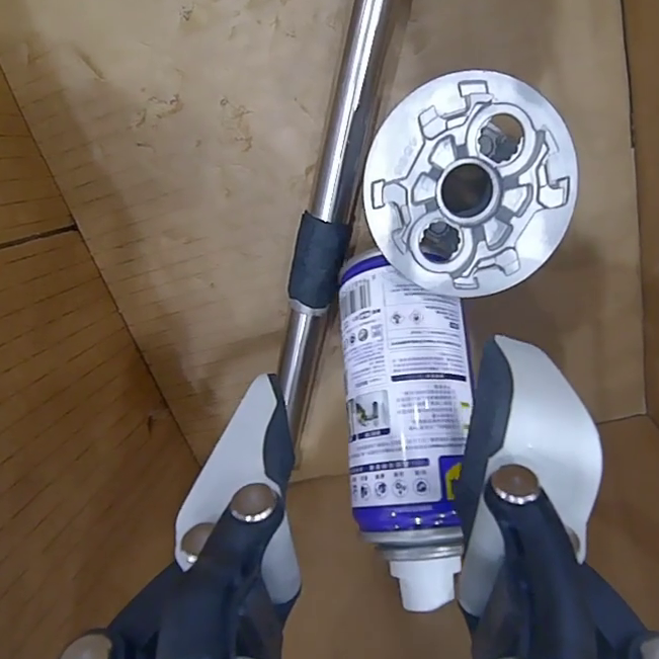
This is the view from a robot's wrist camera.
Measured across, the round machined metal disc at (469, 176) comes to 5.8 cm.
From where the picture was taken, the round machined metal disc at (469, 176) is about 13.3 cm away.
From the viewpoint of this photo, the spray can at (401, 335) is 15.4 cm away.
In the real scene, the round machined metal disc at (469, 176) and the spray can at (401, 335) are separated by 5.2 cm, point to point.
